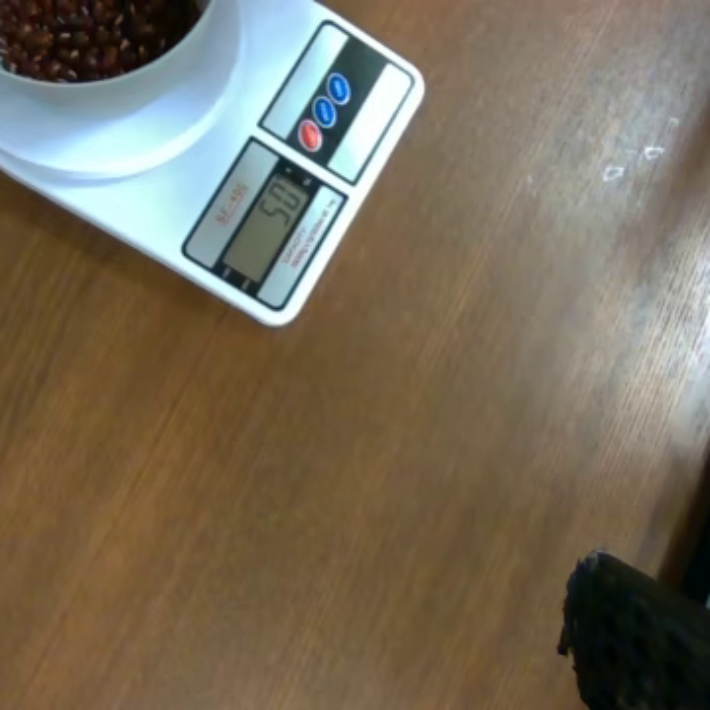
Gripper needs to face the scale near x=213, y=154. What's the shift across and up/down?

left 31 millimeters, then up 24 millimeters

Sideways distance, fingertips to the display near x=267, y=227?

left 6 millimeters

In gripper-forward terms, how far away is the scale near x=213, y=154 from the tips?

245 millimeters

